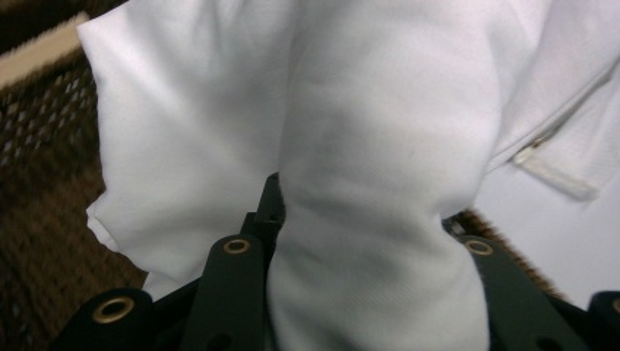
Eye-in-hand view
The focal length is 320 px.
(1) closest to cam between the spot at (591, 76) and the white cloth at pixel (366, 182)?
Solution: white cloth at pixel (366, 182)
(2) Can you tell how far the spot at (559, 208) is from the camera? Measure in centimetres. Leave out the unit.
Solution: 30.2
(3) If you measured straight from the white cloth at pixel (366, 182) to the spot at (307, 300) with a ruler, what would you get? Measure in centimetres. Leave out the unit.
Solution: 2.6
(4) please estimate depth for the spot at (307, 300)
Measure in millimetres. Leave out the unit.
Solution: 63
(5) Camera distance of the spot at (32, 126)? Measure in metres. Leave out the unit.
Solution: 0.266
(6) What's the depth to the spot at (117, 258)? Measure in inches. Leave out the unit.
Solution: 9.8
